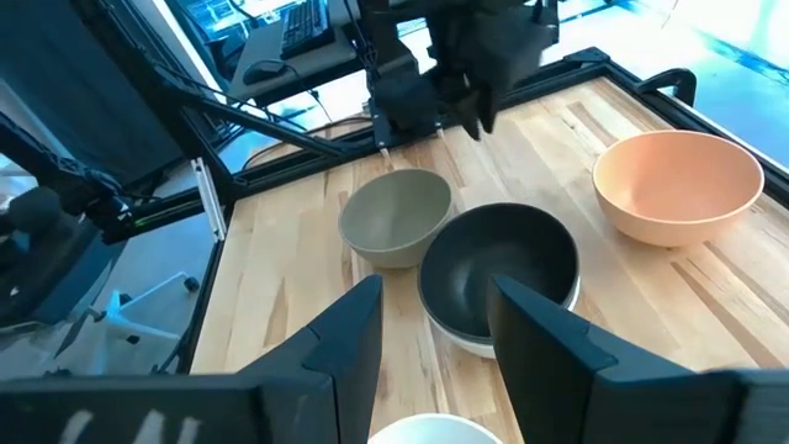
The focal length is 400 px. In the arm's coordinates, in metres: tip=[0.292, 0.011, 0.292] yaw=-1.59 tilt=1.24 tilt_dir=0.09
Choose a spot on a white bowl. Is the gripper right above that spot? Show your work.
White bowl: at (432, 427)
Where the gripper would land: below the image
Gap right in the image: about -0.058 m
Gap up in the image: about 0.064 m
Image right, in the arm's axes = (cos(yaw), sin(yaw)) = (cos(-1.59), sin(-1.59)) = (-0.019, -1.000)
Image up, in the arm's axes = (-sin(yaw), cos(yaw)) = (1.000, -0.019)
Move = gap right * image right + gap up * image up = -0.058 * (-0.019, -1.000) + 0.064 * (1.000, -0.019) = (0.065, 0.057) m
Goal = tip + move = (0.292, 0.011) + (0.065, 0.057) = (0.357, 0.068) m
Distance to move = sqrt(0.065^2 + 0.057^2) = 0.086 m
Lined up (within 0.02 m)? 0.086 >= 0.02, so no
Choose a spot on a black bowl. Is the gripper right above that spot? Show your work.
Black bowl: at (506, 239)
Where the gripper would land: below the image
Gap right in the image: about 0.036 m
Gap up in the image: about 0.250 m
Image right, in the arm's axes = (cos(yaw), sin(yaw)) = (cos(-1.59), sin(-1.59)) = (-0.019, -1.000)
Image up, in the arm's axes = (-sin(yaw), cos(yaw)) = (1.000, -0.019)
Move = gap right * image right + gap up * image up = 0.036 * (-0.019, -1.000) + 0.250 * (1.000, -0.019) = (0.249, -0.041) m
Goal = tip + move = (0.292, 0.011) + (0.249, -0.041) = (0.541, -0.030) m
Distance to move = sqrt(0.249^2 + (-0.041)^2) = 0.252 m
Lined up (within 0.02 m)? 0.252 >= 0.02, so no
